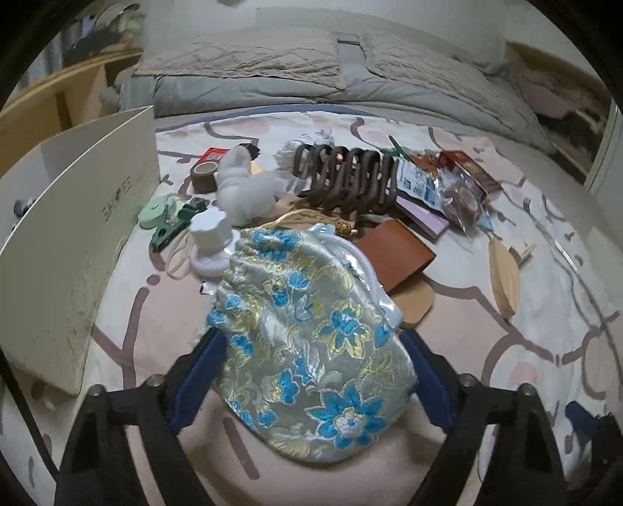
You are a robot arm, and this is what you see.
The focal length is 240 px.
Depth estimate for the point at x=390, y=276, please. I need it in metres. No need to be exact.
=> 0.15 m
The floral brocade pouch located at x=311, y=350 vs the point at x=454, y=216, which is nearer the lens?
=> The floral brocade pouch located at x=311, y=350
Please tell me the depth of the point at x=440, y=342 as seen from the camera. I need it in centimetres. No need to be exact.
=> 14 cm
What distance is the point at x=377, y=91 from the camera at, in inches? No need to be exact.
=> 23 in
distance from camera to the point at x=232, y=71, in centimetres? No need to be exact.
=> 50 cm
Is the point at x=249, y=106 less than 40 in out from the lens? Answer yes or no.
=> Yes
